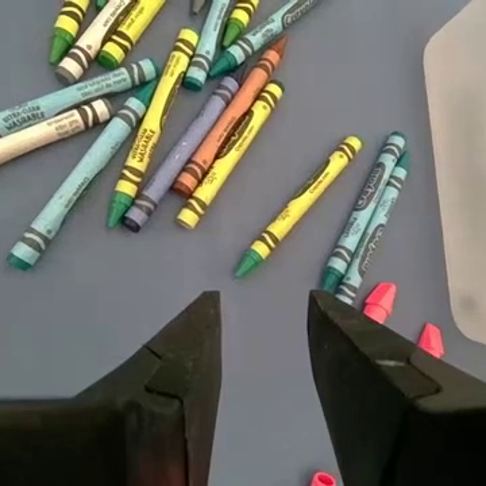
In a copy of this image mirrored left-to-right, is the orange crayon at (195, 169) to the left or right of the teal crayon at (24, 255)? Left.
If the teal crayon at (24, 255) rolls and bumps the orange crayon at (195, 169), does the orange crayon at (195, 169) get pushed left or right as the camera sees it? Right.
